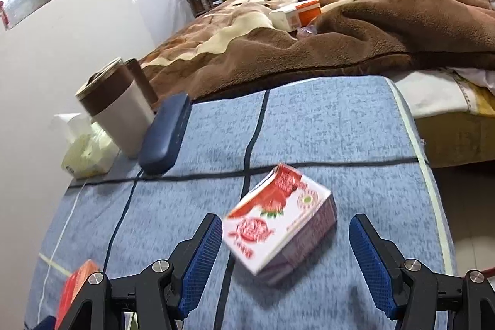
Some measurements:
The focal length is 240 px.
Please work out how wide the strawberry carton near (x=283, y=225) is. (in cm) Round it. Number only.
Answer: 7
